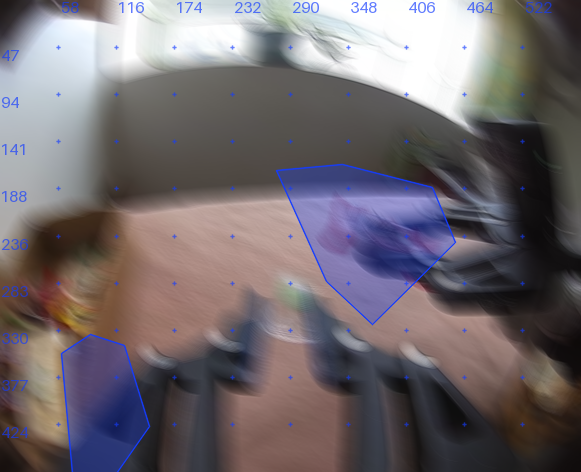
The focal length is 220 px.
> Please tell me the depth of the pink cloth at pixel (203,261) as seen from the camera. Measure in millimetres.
approx. 219mm
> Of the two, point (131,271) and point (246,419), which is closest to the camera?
point (246,419)
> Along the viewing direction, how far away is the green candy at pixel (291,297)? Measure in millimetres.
approx. 122mm
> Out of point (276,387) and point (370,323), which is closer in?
point (276,387)
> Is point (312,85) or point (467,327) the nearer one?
point (467,327)
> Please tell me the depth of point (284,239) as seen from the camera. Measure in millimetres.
approx. 259mm
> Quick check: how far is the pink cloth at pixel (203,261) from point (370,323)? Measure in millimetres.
approx. 178mm
